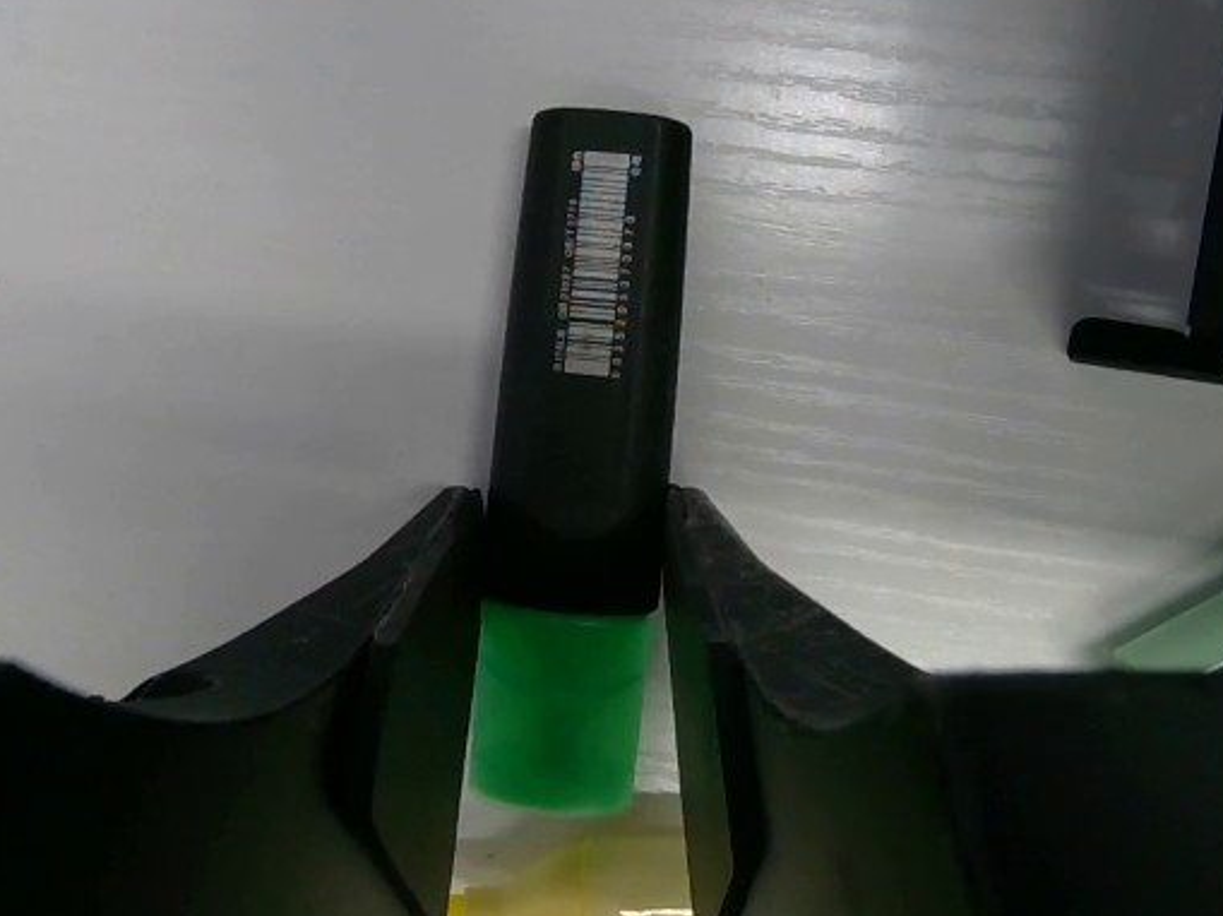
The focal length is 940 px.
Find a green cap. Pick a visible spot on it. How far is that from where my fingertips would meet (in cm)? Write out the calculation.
Where the fingertips would meet: pixel (572, 505), depth ≈ 14.9 cm
Green cap: pixel (563, 676), depth ≈ 13.5 cm
Ahead = object depth - fingertip depth = 13.5 - 14.9 = -1.4 cm
Right of the fingertips ≈ -0.1 cm
Down from the fingertips ≈ 2.3 cm
Total distance = sqrt(ahead^2 + right^2 + down^2) = sqrt((-1.4)^2 + (-0.1)^2 + 2.3^2) = 2.7 cm
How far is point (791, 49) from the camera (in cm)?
13.9
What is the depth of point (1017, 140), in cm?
14.0
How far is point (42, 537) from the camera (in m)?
0.150
